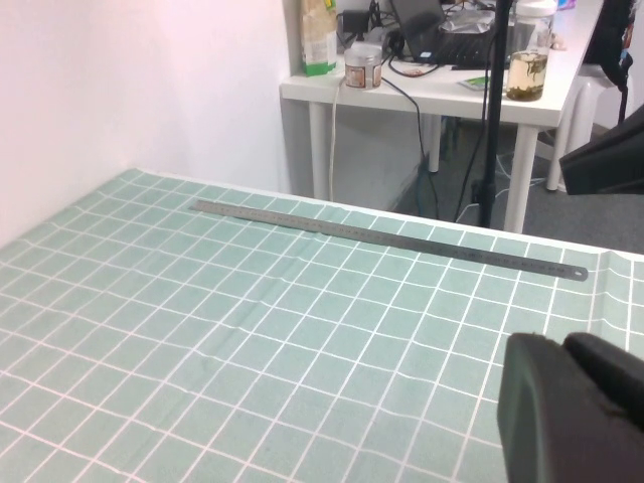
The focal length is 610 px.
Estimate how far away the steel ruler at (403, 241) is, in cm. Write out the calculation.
True size ≈ 52.5 cm
Opposite edges: (193, 204), (587, 275)
Apparent size = √((587 − 193)² + (275 − 204)²) = 400 px
Distance from the camera = focal length × true size ÷ apparent size = 610 × 52.5 ÷ 400 = 80.1 cm
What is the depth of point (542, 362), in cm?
9.7
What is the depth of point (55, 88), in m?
0.837
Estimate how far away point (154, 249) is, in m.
0.783
